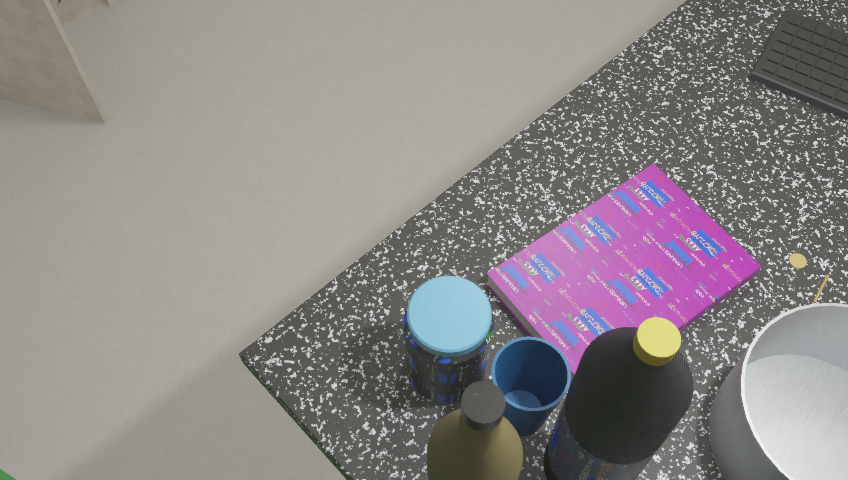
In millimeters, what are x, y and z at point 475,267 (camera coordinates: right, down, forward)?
(58, 31, 991)

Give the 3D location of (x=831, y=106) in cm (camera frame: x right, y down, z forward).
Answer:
(50.6, -16.6, 109.3)

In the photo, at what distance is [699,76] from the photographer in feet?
3.717

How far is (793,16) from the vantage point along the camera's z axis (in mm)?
1163

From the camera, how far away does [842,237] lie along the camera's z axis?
1.011 m

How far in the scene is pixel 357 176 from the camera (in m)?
2.041

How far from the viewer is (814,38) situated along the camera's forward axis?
3.751ft

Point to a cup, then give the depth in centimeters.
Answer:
(530, 381), 89.4 centimeters

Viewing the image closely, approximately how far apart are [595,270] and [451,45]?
4.576 feet

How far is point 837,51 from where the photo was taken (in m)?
1.136

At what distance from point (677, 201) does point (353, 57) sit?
4.498 ft

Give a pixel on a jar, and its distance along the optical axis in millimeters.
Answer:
(447, 337), 804 millimeters

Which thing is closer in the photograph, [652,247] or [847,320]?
[847,320]

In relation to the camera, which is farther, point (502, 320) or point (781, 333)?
point (502, 320)

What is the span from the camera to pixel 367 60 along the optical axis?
222.0cm

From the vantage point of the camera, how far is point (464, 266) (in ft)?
3.254

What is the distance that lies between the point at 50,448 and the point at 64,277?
381 mm

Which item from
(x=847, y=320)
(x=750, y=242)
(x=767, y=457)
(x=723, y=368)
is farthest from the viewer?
(x=750, y=242)

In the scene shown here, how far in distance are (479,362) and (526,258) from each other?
0.171 metres
